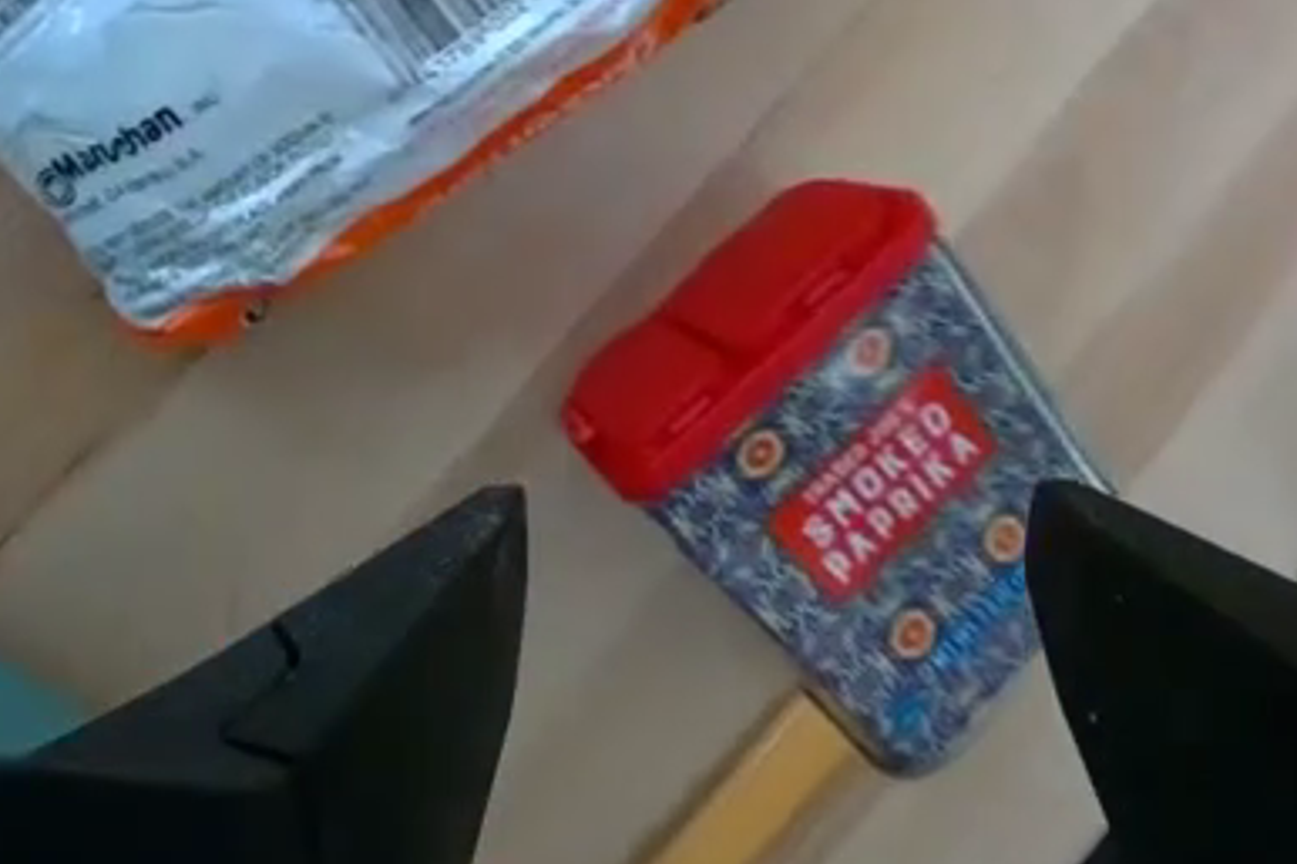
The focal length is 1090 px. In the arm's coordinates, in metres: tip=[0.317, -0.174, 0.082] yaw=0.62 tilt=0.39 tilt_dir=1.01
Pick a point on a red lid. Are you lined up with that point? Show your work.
Red lid: pixel (693, 371)
Spot straight below the gripper: (554, 344)
Gap right in the image ≈ 0.012 m
Gap up in the image ≈ 0.003 m
Image right, in the arm's axes = (cos(yaw), sin(yaw)) = (cos(0.62), sin(0.62)) = (0.814, 0.581)
Image up, in the arm's axes = (-sin(yaw), cos(yaw)) = (-0.581, 0.814)
Move = gap right * image right + gap up * image up = 0.012 * (0.814, 0.581) + 0.003 * (-0.581, 0.814) = (0.008, 0.009) m
Goal = tip + move = (0.317, -0.174) + (0.008, 0.009) = (0.325, -0.165) m
Distance to move = sqrt(0.008^2 + 0.009^2) = 0.012 m
Lined up (within 0.02 m)? 0.012 < 0.02, so yes
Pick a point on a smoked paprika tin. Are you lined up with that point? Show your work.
Smoked paprika tin: pixel (814, 411)
Spot straight below the gripper: (554, 344)
Gap right in the image ≈ 0.029 m
Gap up in the image ≈ -0.005 m
Image right, in the arm's axes = (cos(yaw), sin(yaw)) = (cos(0.62), sin(0.62)) = (0.814, 0.581)
Image up, in the arm's axes = (-sin(yaw), cos(yaw)) = (-0.581, 0.814)
Move = gap right * image right + gap up * image up = 0.029 * (0.814, 0.581) + (-0.005) * (-0.581, 0.814) = (0.027, 0.013) m
Goal = tip + move = (0.317, -0.174) + (0.027, 0.013) = (0.344, -0.161) m
Distance to move = sqrt(0.027^2 + 0.013^2) = 0.030 m
Lined up (within 0.02 m)? 0.030 >= 0.02, so no
